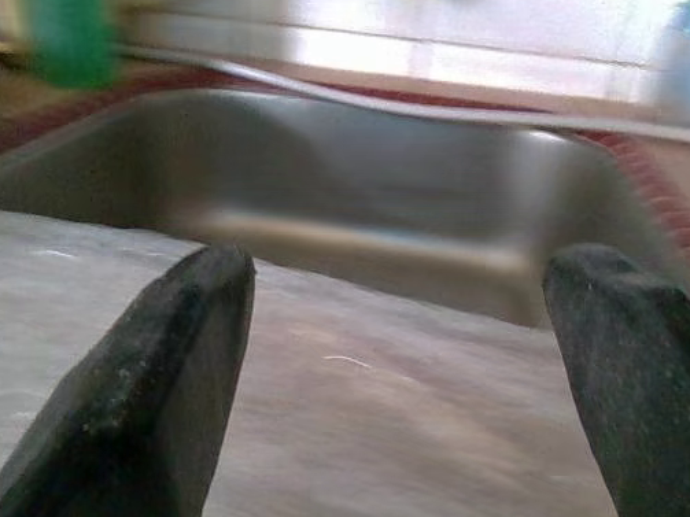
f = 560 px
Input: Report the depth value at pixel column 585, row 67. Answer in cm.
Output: 51.9
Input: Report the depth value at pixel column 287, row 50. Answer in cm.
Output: 56.3
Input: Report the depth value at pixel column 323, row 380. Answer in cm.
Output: 14.1
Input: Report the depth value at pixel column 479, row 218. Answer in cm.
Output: 51.4
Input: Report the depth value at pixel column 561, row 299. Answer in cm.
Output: 9.8
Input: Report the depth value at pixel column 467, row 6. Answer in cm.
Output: 51.1
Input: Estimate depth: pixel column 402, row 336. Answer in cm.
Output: 15.8
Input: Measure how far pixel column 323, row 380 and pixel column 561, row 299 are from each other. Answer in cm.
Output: 6.6
